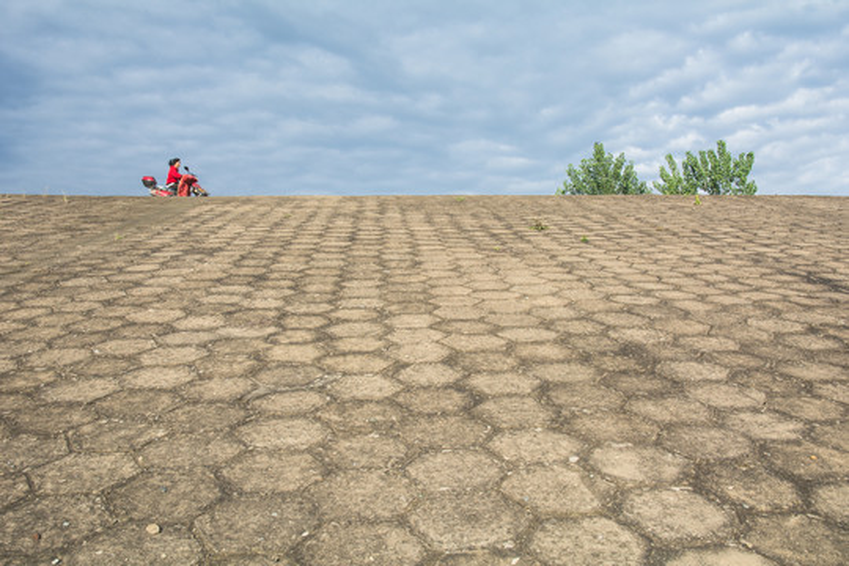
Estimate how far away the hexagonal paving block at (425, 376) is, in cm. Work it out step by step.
Endpoints: (397, 376), (461, 374)
Physical size ≈ 22.8 cm
Size in pixels = √((461 − 397)² + (376 − 374)²) = 64 px
Focal length ≈ 600 px
Distance from the camera = focal length × physical size / size in pixels = 600 × 22.8 / 64 = 213.8 cm
